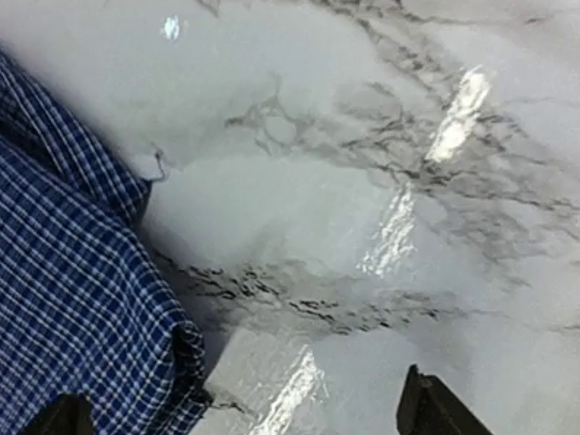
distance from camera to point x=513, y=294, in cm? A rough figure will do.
15 cm
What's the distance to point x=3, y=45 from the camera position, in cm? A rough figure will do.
20 cm
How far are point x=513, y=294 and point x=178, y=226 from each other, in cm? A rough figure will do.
12 cm
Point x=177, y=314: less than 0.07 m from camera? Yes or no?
no
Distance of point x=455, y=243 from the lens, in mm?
150 mm
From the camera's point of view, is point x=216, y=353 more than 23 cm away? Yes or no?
no
